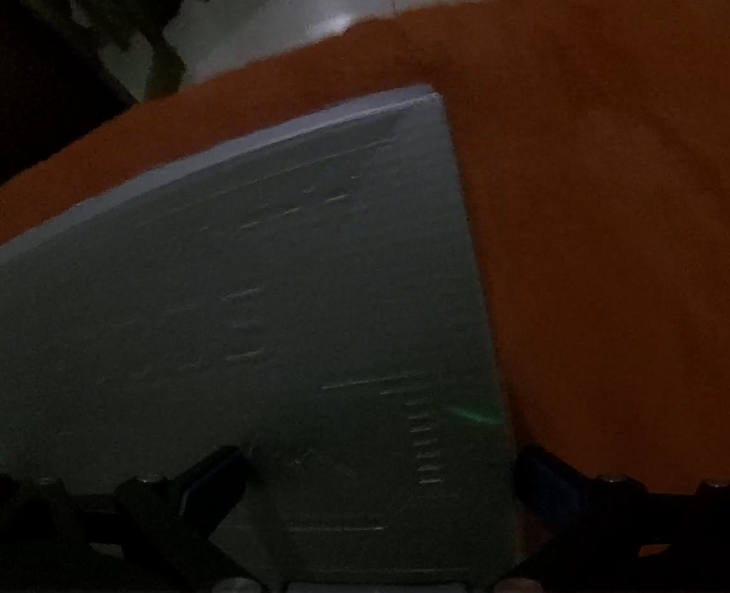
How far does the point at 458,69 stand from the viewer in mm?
535

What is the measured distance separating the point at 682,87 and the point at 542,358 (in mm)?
383

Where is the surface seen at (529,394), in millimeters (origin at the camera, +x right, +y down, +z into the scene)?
(131, 77, 361)

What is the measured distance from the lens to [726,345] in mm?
320

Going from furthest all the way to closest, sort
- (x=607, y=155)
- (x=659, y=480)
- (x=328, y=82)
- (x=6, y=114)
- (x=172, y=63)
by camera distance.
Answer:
(x=172, y=63) → (x=6, y=114) → (x=328, y=82) → (x=607, y=155) → (x=659, y=480)

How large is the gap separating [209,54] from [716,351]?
1.95 m

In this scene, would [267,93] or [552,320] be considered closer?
[552,320]

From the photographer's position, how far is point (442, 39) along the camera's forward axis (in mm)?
562

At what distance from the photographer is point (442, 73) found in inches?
21.25

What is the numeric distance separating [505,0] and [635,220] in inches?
15.41

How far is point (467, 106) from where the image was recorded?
0.51m

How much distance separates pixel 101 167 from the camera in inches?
27.41

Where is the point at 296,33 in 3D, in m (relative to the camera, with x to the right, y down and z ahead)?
(-0.250, -0.950, 1.530)

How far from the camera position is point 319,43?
25.18 inches

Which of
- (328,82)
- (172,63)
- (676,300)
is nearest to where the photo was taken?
(676,300)

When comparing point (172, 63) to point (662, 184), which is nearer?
point (662, 184)

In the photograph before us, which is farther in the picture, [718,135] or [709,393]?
[718,135]

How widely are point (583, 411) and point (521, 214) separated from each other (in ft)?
0.63

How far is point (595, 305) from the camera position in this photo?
37.4cm

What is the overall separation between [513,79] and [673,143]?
0.649 feet

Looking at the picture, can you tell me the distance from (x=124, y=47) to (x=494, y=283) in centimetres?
171.6

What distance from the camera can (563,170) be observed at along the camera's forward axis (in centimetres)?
43.8

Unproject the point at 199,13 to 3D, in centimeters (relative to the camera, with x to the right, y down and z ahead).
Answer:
(-80.9, -139.5, 194.8)
